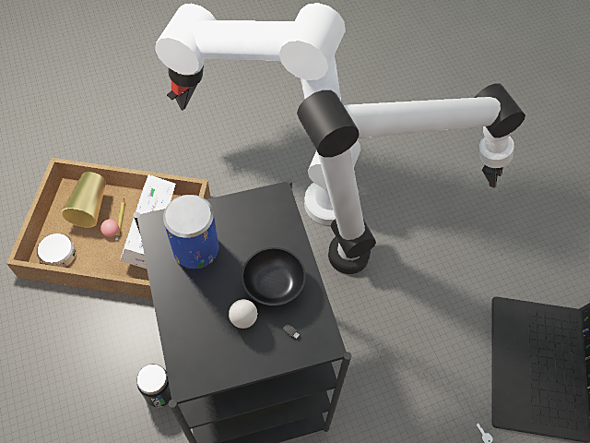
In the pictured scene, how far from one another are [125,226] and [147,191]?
0.458 feet

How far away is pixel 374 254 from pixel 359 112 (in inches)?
22.66

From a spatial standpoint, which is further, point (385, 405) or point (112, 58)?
point (112, 58)

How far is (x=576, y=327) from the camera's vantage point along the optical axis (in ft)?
4.897

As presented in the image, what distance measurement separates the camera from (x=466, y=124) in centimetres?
125.2

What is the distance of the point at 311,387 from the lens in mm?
1094

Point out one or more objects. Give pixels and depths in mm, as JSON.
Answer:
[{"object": "jar", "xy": [154, 385], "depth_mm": 1306}, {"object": "cup", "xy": [85, 200], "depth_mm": 1522}]

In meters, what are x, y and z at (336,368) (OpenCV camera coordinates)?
(0.092, 0.328, 1.442)

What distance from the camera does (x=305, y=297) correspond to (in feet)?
3.306

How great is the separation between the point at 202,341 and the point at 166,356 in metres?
0.057

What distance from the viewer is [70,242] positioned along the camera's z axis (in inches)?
60.76

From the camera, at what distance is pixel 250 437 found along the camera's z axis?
135.3 centimetres

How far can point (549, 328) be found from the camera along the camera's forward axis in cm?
149.0

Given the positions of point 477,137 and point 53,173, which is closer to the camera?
point 53,173

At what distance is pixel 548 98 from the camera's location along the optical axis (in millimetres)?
1859

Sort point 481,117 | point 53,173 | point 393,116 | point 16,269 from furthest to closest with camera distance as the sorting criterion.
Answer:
point 53,173
point 16,269
point 481,117
point 393,116

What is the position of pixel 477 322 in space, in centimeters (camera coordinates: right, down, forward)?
(42.4, 23.5, 150.6)

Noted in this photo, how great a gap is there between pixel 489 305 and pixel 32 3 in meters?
1.613
